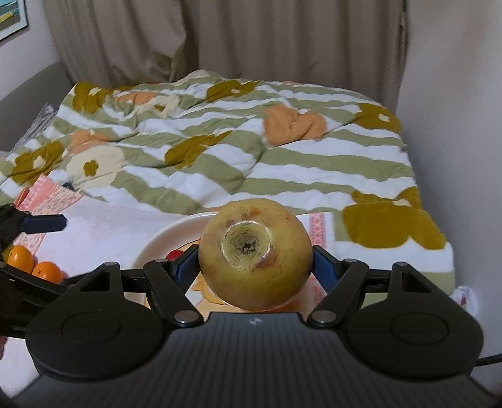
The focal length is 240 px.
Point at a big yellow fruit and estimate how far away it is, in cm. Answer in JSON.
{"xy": [255, 249], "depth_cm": 10.6}
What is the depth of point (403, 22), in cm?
66.7
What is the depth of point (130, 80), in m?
1.17
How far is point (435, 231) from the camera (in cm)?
34.3
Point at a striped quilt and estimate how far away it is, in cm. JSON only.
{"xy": [201, 142], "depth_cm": 72.0}
